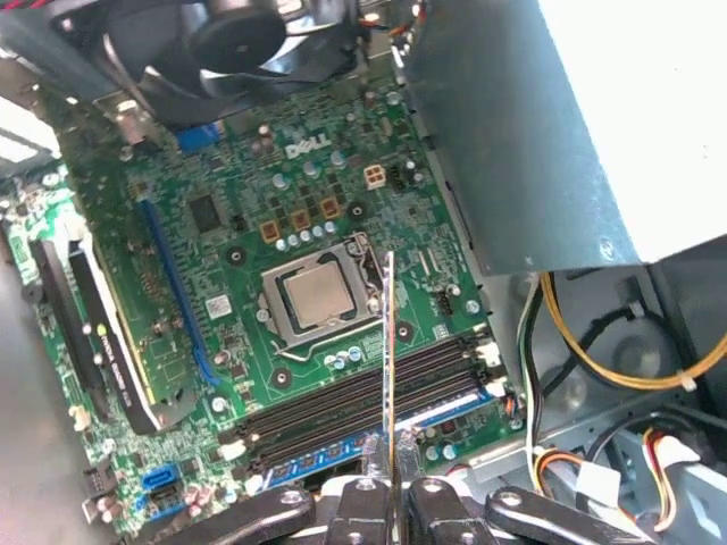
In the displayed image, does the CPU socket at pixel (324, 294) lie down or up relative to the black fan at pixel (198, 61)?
down
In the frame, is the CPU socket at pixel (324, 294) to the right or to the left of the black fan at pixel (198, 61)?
right
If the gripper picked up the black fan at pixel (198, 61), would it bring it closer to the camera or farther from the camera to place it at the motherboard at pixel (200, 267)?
farther
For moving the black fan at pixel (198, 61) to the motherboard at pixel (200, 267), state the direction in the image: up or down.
down
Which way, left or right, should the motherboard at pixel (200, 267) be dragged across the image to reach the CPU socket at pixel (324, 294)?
right
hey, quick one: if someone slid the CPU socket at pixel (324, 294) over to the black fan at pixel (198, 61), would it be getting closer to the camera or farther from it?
closer
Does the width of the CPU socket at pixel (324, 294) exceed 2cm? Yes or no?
yes
